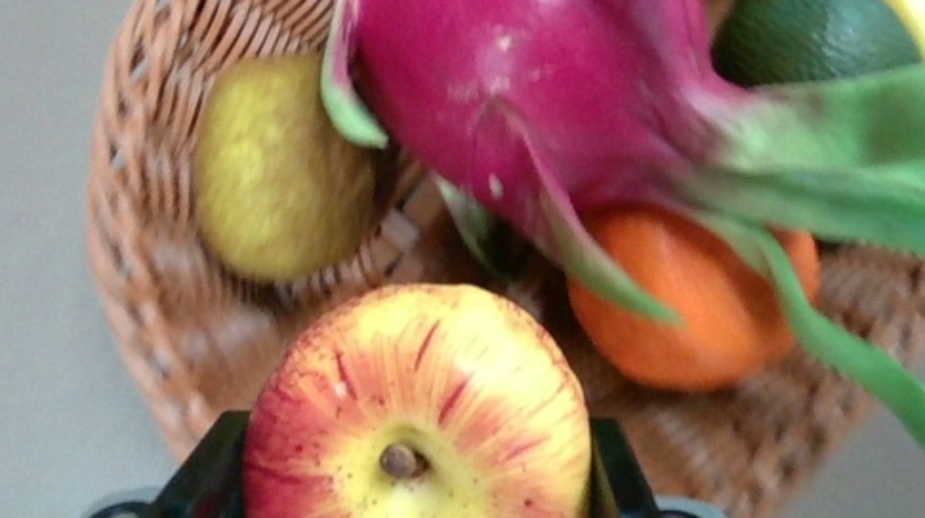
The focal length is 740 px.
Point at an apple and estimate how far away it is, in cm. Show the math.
Pixel: (416, 458)
Edges: (243, 463), (590, 463)
Apparent size = 590 − 243 = 347 px
Physical size ≈ 6.3 cm
Depth = focal length × physical size ÷ apparent size = 740 × 6.3 ÷ 347 = 13.4 cm
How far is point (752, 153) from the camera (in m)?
0.176
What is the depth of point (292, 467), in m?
0.130
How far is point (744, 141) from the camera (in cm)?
17.7
